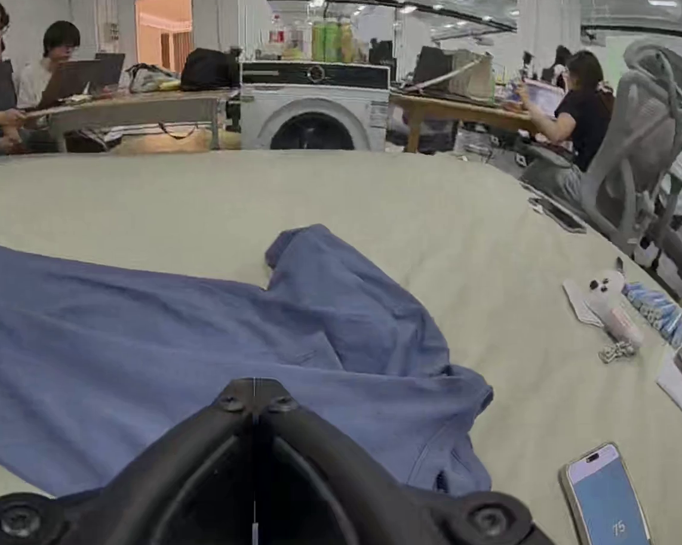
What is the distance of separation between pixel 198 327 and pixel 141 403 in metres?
0.097

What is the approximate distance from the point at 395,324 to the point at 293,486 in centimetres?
25.5

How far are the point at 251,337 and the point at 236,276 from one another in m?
0.111

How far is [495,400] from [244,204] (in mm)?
489

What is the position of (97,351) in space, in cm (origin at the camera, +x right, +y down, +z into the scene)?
(-20.2, 7.5, 23.3)

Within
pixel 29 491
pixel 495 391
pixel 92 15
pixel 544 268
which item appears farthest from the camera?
pixel 92 15

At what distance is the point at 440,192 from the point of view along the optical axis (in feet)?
2.420

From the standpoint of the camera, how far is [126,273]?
339 millimetres

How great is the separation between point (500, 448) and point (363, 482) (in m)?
0.231

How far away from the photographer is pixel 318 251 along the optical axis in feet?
1.186

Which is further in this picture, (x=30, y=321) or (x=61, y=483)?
(x=30, y=321)

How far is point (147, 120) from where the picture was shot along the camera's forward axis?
106.8cm

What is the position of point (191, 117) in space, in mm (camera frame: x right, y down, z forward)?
(-559, -604, 1123)

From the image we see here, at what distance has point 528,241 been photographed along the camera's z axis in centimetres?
56.4

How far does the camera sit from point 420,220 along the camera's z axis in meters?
0.588

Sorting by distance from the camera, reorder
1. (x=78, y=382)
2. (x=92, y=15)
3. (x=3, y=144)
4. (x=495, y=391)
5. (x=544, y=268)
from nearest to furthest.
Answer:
(x=78, y=382) → (x=495, y=391) → (x=544, y=268) → (x=3, y=144) → (x=92, y=15)

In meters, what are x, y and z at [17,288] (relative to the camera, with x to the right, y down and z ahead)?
(-0.375, 0.032, 0.274)

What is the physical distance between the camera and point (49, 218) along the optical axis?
43.9 cm

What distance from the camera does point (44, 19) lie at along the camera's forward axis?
9.269 ft

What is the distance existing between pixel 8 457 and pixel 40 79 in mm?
2036

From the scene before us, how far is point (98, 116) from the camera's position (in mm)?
990

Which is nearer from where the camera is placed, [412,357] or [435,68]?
[412,357]

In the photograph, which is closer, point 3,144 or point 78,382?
point 78,382
